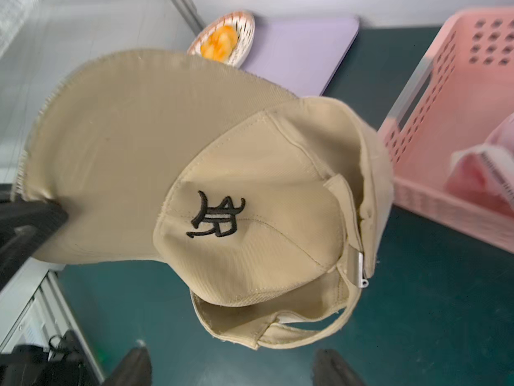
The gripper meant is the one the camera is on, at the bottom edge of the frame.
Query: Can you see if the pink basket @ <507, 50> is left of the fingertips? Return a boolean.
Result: false
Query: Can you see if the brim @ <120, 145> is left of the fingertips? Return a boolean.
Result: true
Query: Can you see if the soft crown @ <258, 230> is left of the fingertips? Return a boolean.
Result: false
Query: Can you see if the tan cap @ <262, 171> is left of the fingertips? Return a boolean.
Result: false
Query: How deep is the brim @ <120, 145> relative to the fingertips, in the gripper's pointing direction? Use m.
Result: about 0.088 metres
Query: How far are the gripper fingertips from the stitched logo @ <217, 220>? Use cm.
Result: about 11.1 centimetres
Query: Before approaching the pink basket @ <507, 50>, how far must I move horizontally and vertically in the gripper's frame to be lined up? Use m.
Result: right by 0.319 metres / up by 0.095 metres
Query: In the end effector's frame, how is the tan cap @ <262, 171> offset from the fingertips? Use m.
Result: right by 0.023 metres / up by 0.025 metres / forward by 0.113 metres
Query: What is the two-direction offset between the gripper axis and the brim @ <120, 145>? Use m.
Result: left by 0.059 metres / up by 0.048 metres
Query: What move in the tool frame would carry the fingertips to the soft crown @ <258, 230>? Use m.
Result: right by 0.023 metres / down by 0.022 metres / forward by 0.119 metres
